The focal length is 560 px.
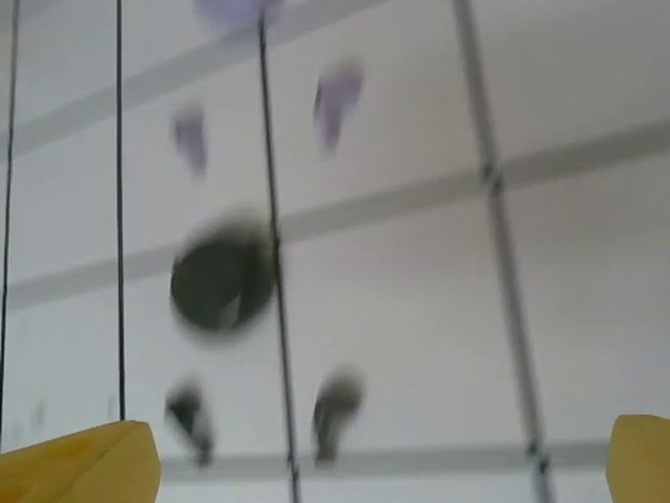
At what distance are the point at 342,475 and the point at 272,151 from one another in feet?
0.473

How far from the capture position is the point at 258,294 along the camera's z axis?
0.243 m

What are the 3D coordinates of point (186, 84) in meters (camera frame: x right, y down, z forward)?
(-0.078, -0.088, 0.299)

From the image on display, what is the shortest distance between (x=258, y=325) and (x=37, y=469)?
0.178 meters

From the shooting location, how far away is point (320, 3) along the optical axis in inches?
10.33

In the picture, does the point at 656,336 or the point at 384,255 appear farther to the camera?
the point at 384,255

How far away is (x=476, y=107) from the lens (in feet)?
0.711

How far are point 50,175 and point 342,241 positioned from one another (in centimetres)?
20.8

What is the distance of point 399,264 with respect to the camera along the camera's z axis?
0.735 ft

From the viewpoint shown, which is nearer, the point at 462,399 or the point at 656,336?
the point at 656,336

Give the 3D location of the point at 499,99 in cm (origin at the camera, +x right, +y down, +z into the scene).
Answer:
(6.4, -5.9, 21.3)

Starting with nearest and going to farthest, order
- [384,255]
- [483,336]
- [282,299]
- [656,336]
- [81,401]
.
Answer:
1. [656,336]
2. [483,336]
3. [384,255]
4. [282,299]
5. [81,401]

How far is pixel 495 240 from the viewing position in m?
0.206

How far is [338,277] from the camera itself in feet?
0.778

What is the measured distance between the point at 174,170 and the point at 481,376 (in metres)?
0.186

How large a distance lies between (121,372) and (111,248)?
6.6cm

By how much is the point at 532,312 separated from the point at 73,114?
28.9 centimetres

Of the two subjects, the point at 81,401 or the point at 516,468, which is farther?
the point at 81,401

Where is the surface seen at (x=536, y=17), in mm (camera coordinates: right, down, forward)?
(78, -90, 210)

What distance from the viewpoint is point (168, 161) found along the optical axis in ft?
0.974

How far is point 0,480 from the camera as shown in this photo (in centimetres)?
7.4

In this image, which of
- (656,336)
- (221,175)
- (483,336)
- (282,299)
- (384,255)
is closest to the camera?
(656,336)

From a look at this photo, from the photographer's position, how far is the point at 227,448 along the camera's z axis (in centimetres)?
25.3
